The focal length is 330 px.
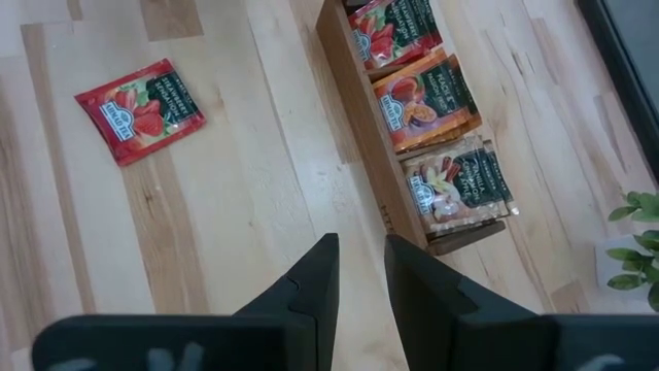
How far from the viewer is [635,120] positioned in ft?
1.398

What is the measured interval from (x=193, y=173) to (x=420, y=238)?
19.0 centimetres

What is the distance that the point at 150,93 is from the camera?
0.888ft

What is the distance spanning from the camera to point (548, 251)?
1.168 ft

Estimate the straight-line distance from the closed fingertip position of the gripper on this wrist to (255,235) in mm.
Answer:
183

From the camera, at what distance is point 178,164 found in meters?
0.270

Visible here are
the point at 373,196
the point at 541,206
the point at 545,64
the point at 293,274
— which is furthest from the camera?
the point at 545,64

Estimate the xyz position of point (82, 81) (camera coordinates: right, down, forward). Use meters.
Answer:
(-0.197, -0.084, 0.262)

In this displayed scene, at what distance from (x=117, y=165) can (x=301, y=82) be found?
169mm

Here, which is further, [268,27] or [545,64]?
[545,64]

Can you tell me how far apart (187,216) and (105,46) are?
6.17 inches

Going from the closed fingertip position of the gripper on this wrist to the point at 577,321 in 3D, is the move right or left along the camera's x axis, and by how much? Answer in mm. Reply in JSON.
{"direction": "right", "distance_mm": 16}

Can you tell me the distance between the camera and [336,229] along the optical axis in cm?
29.7

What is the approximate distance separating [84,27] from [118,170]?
124 millimetres

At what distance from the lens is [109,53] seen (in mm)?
272

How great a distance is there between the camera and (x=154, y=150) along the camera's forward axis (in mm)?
267

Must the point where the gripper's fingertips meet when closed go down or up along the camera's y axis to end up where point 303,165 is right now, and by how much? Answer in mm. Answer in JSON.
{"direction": "up", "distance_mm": 38}

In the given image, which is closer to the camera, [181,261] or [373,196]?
[181,261]

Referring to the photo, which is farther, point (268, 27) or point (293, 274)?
point (268, 27)

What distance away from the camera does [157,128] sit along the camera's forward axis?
267 mm

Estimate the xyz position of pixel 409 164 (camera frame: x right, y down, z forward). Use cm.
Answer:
(6.6, -2.0, 28.1)

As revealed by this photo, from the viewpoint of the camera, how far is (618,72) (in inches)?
16.98

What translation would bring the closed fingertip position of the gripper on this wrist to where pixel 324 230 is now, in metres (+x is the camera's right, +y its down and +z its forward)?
(-0.016, 0.019, 0.184)

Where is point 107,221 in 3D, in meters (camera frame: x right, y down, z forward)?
(-0.167, 0.025, 0.248)

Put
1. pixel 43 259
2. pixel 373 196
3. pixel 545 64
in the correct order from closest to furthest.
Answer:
pixel 43 259 < pixel 373 196 < pixel 545 64

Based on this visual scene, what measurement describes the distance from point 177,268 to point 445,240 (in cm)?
21.0

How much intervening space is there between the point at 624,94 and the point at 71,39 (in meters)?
0.612
